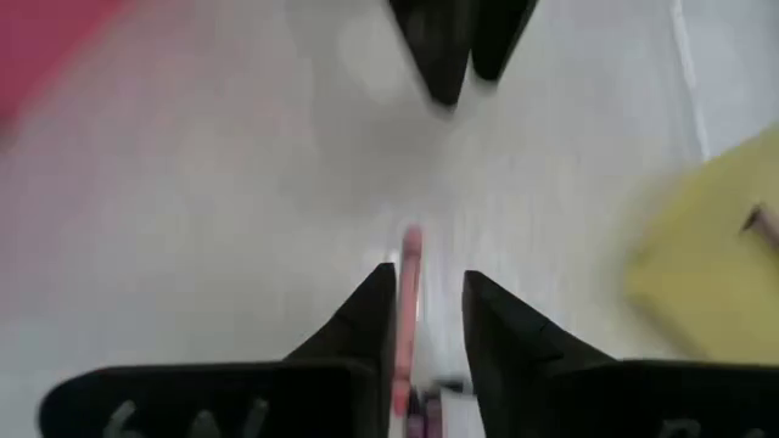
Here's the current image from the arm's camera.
what's the forward distance to the pink crayon at 408,309 from the fingertips along the tool axis
(A) 103 mm
(B) 30 mm
(C) 56 mm
A
Seen from my wrist camera, is the pink crayon at 408,309 above or below my line, and how far?
(A) 75 mm up
(B) 75 mm down
B
Lateral shift needed to align the end effector with the pink crayon at 408,309 (millimetres)?
1 mm left
